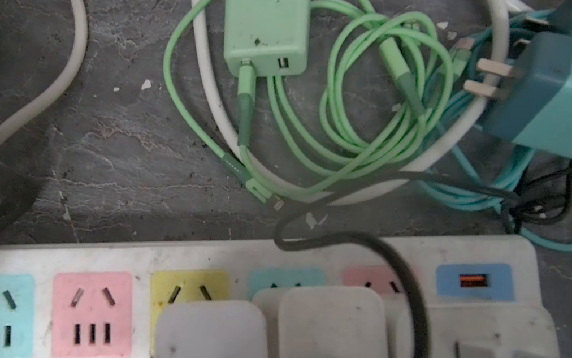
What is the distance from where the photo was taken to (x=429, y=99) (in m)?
0.218

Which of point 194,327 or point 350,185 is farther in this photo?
point 350,185

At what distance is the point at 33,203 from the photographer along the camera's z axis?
0.559 feet

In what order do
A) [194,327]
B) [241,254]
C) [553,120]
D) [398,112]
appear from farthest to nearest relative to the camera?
[398,112] > [553,120] > [241,254] > [194,327]

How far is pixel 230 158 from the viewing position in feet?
0.643

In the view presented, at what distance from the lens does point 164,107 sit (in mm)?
201

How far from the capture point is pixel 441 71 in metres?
0.220

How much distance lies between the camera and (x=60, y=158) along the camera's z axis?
0.604 feet

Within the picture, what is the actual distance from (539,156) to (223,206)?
174 mm

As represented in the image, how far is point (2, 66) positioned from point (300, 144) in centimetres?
16.5

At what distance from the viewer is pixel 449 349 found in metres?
0.113

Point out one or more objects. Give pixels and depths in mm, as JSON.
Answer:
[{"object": "yellow socket", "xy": [187, 283], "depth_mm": 156}, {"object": "white charger plug", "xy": [207, 354], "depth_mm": 85}]

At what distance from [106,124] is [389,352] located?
0.166m

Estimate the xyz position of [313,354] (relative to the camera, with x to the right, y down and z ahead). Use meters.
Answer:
(0.007, 0.047, 0.106)

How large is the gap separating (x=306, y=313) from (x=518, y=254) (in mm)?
125

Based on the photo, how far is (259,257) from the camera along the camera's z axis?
0.165m

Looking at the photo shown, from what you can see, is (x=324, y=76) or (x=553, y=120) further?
(x=324, y=76)

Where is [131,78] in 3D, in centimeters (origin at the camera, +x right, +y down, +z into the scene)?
(-8.4, -5.1, 20.1)
